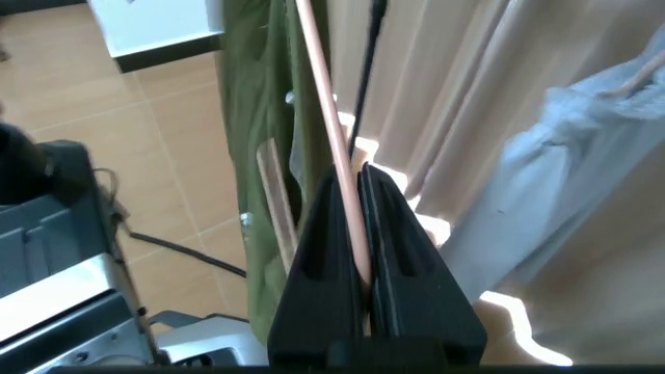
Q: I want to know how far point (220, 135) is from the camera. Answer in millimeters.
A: approx. 1612 mm
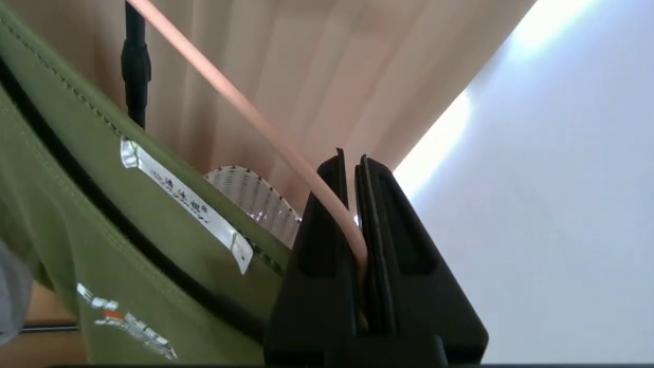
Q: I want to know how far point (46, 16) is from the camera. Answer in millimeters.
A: approx. 547 mm
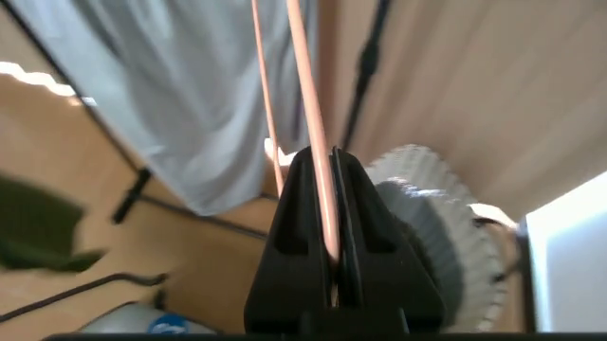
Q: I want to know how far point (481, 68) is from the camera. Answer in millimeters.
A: approx. 675 mm
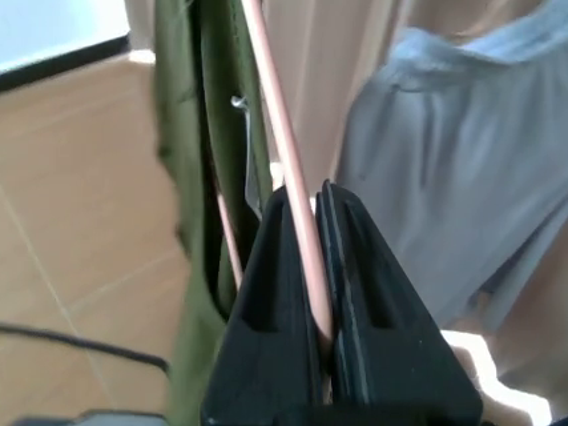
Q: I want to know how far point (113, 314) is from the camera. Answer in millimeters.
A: approx. 1259 mm
